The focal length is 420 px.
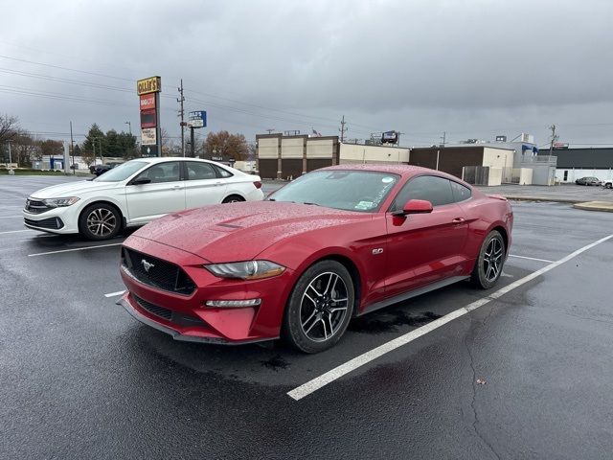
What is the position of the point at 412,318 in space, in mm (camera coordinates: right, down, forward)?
(1082, 906, 4320)

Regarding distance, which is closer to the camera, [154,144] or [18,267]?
[18,267]

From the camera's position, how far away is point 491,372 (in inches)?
129

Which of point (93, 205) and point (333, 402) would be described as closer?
point (333, 402)

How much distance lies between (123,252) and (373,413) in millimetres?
2526

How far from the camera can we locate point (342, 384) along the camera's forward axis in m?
3.00

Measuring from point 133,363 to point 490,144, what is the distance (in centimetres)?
7921

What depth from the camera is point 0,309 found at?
169 inches

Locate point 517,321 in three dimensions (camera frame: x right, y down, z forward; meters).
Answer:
(2.18, 0.94, 4.36)

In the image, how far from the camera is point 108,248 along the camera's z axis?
7.25m

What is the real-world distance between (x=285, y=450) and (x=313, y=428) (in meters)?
0.25

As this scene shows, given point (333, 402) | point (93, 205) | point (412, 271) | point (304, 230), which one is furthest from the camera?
point (93, 205)

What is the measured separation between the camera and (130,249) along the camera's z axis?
3531mm

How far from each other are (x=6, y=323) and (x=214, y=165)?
5.82 meters

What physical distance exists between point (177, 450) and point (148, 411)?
45 cm

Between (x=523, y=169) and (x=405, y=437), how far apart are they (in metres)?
66.6

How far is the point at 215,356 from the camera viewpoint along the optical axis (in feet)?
11.1

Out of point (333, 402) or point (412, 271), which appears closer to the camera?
point (333, 402)

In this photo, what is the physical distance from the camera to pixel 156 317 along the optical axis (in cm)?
326

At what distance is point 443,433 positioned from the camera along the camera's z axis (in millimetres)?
2502

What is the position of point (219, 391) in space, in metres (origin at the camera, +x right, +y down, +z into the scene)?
(-0.59, 1.10, 2.87)

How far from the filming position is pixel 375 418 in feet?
8.64

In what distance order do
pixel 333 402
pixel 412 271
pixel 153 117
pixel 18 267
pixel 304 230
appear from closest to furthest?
pixel 333 402
pixel 304 230
pixel 412 271
pixel 18 267
pixel 153 117
